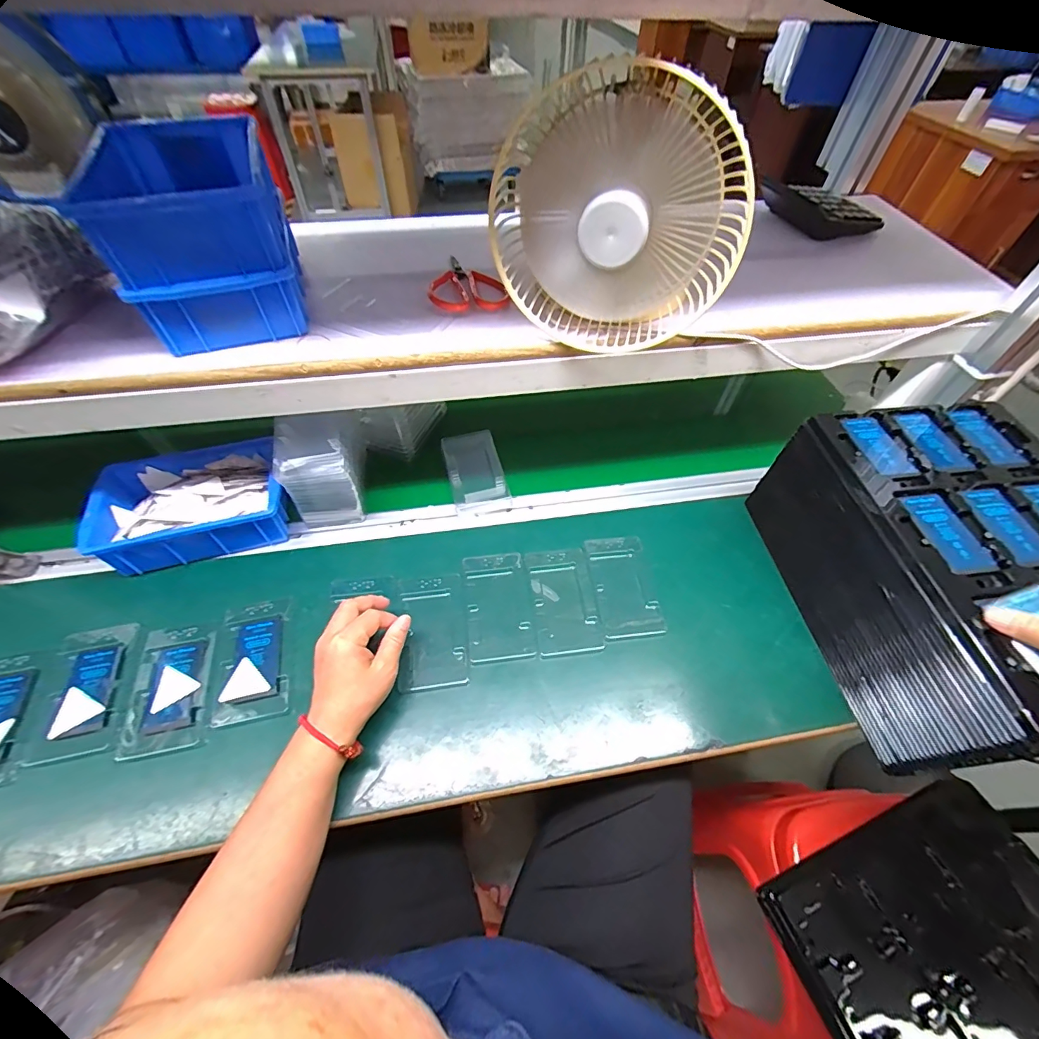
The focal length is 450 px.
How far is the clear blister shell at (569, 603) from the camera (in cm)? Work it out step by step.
Opposite edges: (556, 550), (573, 654)
True size ≈ 12.3 cm
Apparent size = √((573 − 556)² + (654 − 550)²) = 105 px
Distance from the camera = focal length × true size ÷ apparent size = 450 × 12.3 ÷ 105 = 52.7 cm
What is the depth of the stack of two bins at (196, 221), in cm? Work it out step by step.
Opposite edges: (56, 206), (284, 208)
True size ≈ 21.3 cm
Apparent size = √((284 − 56)² + (208 − 206)²) = 228 px
Distance from the camera = focal length × true size ÷ apparent size = 450 × 21.3 ÷ 228 = 42.0 cm
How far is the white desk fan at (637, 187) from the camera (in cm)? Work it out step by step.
Opposite edges: (619, 55), (619, 355)
True size ≈ 25.0 cm
Apparent size = 355 − 55 = 300 px
Distance from the camera = focal length × true size ÷ apparent size = 450 × 25.0 ÷ 300 = 37.5 cm
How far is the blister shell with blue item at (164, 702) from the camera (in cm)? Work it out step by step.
Opposite edges: (172, 629), (158, 755)
True size ≈ 12.7 cm
Apparent size = √((172 − 158)² + (755 − 629)²) = 127 px
Distance from the camera = focal length × true size ÷ apparent size = 450 × 12.7 ÷ 127 = 45.0 cm
